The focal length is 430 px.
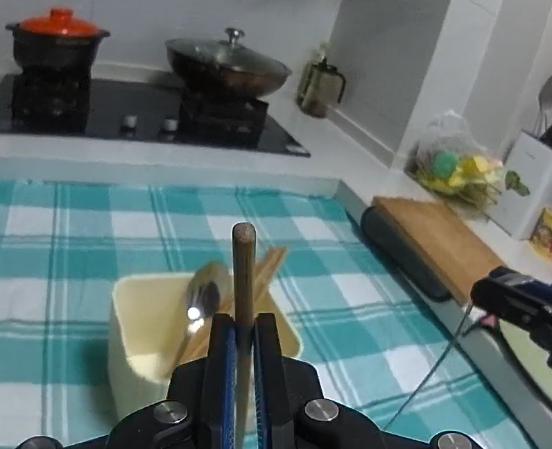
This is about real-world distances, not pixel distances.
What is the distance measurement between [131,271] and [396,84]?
86.6cm

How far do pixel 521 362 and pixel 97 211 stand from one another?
70.8cm

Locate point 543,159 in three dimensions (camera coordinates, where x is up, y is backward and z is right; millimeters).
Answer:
(152, -894, 657)

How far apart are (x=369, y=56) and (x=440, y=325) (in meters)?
0.836

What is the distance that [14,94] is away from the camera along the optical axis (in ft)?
2.542

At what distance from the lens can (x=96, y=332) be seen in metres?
0.472

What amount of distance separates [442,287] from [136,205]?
538mm

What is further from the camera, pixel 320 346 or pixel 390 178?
pixel 390 178

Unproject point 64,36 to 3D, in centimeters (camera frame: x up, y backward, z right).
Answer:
(39.4, -75.3, -43.3)

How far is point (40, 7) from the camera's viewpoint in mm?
953

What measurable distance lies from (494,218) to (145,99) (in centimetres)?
96.4

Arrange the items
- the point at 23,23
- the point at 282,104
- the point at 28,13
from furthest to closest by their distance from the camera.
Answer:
1. the point at 282,104
2. the point at 28,13
3. the point at 23,23

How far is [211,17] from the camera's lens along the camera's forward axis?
1.182m

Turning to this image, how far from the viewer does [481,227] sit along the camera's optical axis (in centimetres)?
96.8

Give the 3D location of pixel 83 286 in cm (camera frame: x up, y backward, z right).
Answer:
(-8.4, -52.3, -25.3)

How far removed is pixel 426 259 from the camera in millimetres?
713

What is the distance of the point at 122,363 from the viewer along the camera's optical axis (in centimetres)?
33.1

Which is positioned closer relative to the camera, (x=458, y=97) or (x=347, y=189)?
(x=347, y=189)

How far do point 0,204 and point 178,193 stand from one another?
331mm

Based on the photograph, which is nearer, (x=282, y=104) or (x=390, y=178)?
(x=390, y=178)

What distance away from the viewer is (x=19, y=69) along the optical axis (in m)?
0.996

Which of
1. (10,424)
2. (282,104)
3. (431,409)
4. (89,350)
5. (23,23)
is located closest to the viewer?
(10,424)

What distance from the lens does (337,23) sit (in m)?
1.326
